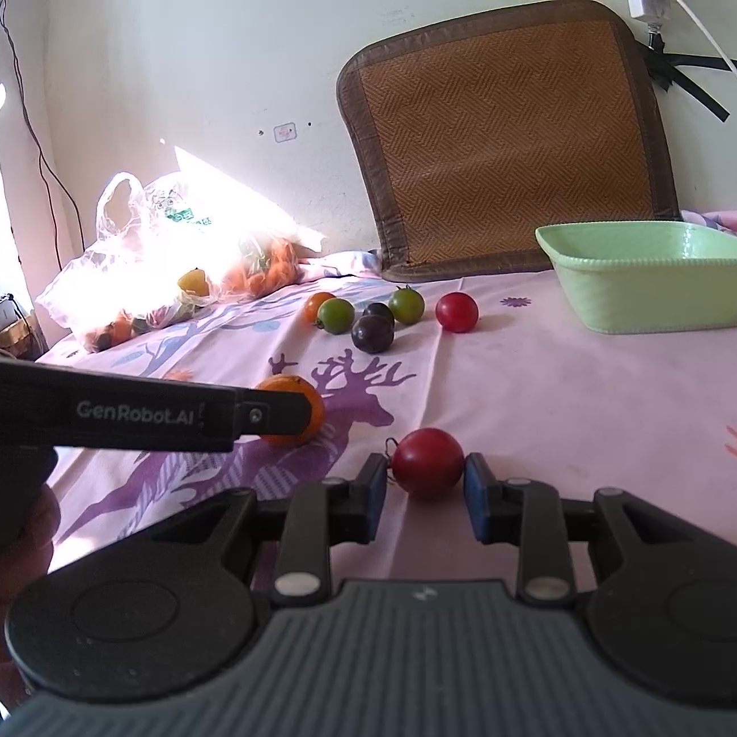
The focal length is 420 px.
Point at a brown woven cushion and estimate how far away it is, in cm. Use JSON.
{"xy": [492, 126], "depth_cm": 44.9}
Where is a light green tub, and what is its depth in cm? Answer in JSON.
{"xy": [628, 277], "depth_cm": 23.0}
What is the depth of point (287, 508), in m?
0.087
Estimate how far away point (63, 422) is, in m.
0.072
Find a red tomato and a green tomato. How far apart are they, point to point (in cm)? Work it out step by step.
Red tomato: at (458, 310), depth ≈ 29.6 cm
Green tomato: at (407, 305), depth ≈ 32.6 cm
Gap in the image plane ≈ 3.7 cm
Depth gap = 32.6 − 29.6 = 3.0 cm
Distance = √(gap in the image plane² + depth gap²) = √(3.7² + 3.0²) = 4.8 cm
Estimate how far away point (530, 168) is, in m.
0.458
